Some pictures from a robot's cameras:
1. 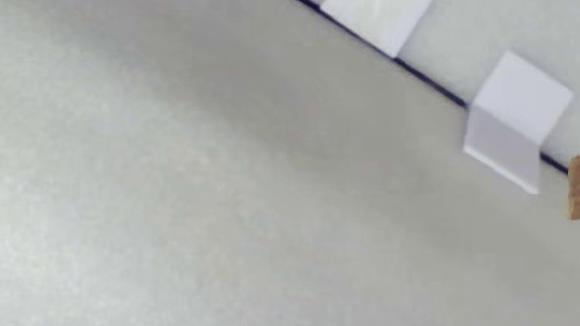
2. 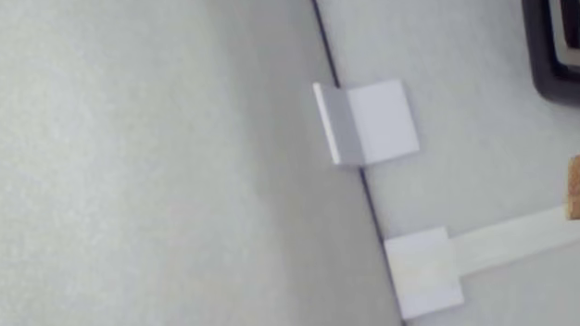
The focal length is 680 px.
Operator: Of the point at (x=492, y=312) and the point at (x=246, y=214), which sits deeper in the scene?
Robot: The point at (x=492, y=312).
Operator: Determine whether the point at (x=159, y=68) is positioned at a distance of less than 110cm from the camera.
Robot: Yes.
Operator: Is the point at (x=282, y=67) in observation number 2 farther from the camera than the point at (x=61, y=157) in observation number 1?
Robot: Yes.
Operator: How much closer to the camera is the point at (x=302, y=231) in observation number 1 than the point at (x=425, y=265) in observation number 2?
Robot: 14.7cm.
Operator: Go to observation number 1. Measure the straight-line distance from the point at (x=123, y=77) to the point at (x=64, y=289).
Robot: About 14.1cm.
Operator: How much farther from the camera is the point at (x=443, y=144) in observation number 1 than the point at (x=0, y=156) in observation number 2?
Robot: 10.7cm.
